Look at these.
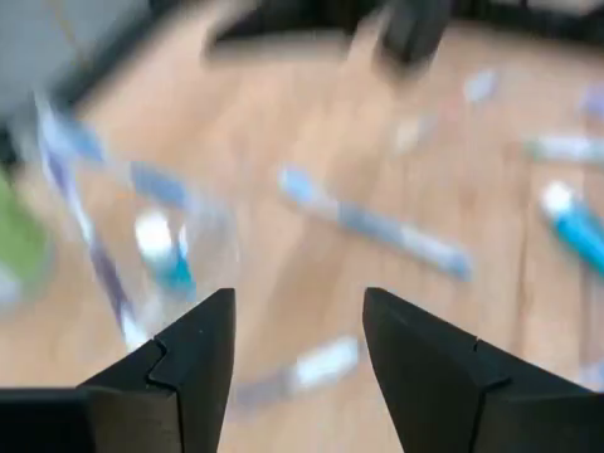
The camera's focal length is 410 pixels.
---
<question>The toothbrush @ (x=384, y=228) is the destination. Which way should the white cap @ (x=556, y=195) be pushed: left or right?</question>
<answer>Left</answer>
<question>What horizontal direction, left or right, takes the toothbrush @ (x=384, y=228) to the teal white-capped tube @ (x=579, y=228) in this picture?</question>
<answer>Right</answer>
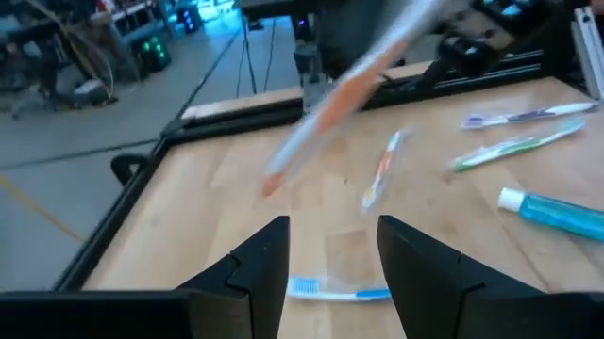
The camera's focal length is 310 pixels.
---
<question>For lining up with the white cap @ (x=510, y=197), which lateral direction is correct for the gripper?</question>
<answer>Right</answer>
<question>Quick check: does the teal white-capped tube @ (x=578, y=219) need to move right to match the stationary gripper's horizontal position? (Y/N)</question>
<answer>N</answer>
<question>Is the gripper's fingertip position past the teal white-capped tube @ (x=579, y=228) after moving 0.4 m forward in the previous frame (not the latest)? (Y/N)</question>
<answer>Y</answer>
